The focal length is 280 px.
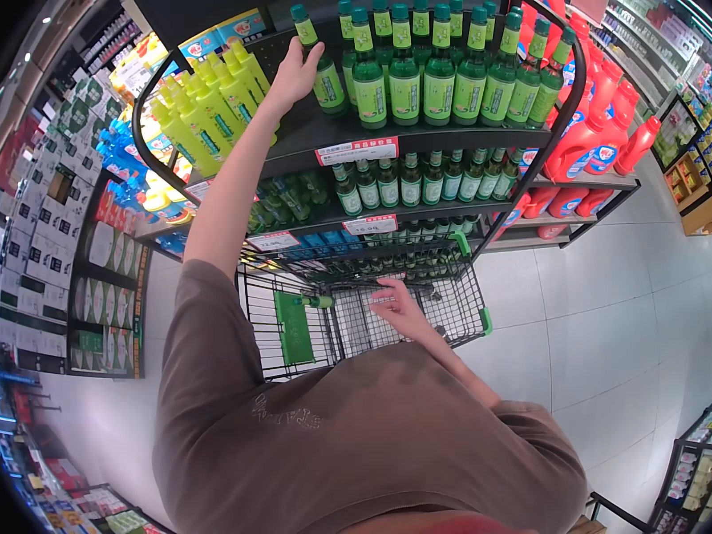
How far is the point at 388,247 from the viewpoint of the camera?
97.3 centimetres

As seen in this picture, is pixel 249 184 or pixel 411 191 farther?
pixel 411 191

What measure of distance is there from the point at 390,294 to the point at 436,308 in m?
0.60

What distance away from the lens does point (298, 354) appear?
0.91 meters

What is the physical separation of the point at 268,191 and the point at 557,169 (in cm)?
86.0

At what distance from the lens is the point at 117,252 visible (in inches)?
58.26

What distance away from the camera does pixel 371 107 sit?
1.286 ft

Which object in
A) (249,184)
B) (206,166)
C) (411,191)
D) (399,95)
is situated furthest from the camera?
(411,191)

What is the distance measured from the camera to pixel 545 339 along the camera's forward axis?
49.36 inches

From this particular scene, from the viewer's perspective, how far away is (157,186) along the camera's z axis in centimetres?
73.0

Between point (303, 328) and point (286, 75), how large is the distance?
849 mm

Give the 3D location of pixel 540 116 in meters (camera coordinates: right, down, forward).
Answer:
(0.337, -0.281, 0.366)

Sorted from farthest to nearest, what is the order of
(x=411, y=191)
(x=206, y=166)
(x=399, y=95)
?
(x=411, y=191)
(x=206, y=166)
(x=399, y=95)

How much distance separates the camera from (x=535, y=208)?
0.97 meters

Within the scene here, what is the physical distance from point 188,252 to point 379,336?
3.121 ft

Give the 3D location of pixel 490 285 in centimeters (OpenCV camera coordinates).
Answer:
(80.1, 11.5, 150.0)

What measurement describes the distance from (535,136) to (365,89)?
0.40 m

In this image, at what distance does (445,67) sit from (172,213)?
960mm

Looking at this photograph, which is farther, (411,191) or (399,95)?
(411,191)

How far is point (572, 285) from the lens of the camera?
4.355 ft

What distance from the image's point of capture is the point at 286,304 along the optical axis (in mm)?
932

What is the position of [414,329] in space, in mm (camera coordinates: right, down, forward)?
(100, 108, 458)
